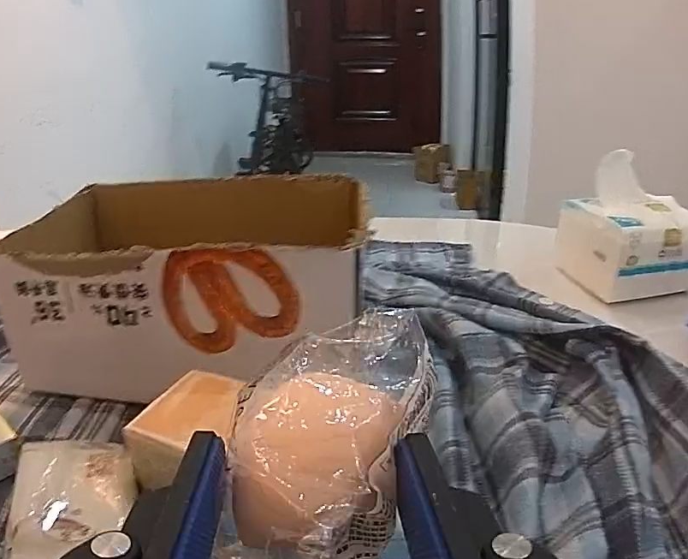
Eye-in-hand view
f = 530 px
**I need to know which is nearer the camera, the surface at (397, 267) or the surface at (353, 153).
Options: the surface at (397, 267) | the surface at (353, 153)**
the surface at (397, 267)

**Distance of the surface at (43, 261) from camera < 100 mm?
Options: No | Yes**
No

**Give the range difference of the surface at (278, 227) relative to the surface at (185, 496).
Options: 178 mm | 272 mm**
272 mm

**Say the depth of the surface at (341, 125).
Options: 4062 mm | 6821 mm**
4062 mm

